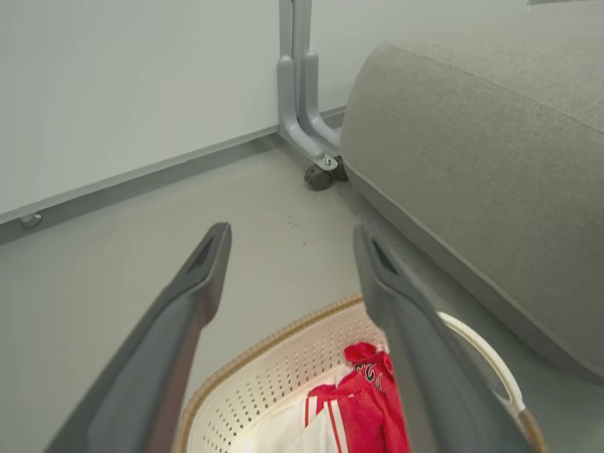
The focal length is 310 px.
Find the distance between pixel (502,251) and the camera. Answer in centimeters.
39.5

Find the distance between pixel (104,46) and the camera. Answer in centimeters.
45.7

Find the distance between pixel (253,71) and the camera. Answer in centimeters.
63.4

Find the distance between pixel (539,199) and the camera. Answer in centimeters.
33.9

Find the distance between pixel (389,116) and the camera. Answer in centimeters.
47.0

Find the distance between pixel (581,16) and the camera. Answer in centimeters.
47.1

